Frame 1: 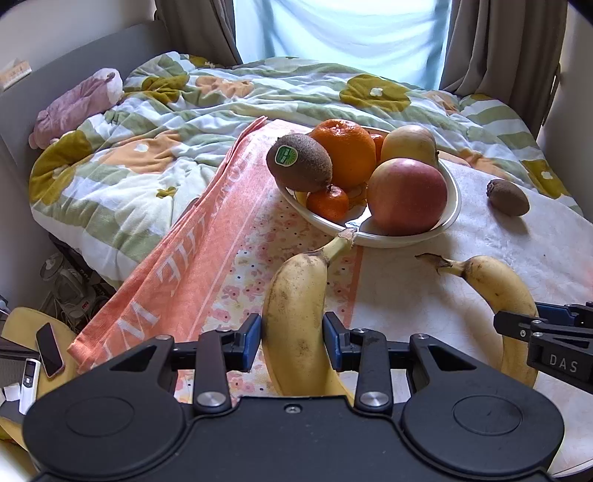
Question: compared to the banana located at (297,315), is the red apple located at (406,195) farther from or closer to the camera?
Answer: farther

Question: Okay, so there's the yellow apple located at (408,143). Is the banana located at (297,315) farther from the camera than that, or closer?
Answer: closer

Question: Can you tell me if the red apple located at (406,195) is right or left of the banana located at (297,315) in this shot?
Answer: right

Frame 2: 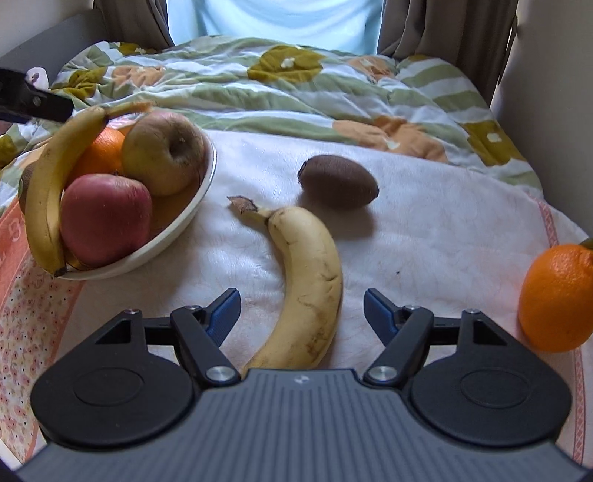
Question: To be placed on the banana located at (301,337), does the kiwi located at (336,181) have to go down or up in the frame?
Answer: down

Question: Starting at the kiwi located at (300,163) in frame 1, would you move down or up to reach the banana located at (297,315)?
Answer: down

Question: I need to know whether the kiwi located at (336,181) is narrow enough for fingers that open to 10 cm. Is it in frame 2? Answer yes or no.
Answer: yes

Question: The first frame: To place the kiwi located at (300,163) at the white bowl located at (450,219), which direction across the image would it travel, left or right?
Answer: right

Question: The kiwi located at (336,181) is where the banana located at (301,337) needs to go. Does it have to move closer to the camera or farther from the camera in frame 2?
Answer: farther

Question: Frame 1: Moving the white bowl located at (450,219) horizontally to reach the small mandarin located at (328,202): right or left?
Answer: left

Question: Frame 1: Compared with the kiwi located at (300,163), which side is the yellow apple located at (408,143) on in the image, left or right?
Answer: right

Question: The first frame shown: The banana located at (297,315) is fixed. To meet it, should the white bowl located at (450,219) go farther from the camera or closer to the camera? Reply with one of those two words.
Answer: closer

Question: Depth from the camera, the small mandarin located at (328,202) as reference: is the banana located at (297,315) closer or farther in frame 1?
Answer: closer

